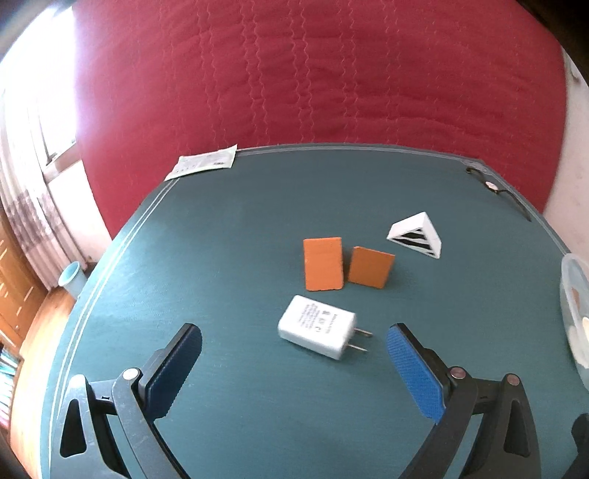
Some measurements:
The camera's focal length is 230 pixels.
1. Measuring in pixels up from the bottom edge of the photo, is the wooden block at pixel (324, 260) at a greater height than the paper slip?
no
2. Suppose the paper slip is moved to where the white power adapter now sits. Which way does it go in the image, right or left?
right
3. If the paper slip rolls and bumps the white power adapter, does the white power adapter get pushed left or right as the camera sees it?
right
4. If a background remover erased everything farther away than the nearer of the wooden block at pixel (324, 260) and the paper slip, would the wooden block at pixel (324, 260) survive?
yes
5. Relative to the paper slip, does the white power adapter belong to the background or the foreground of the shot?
the foreground
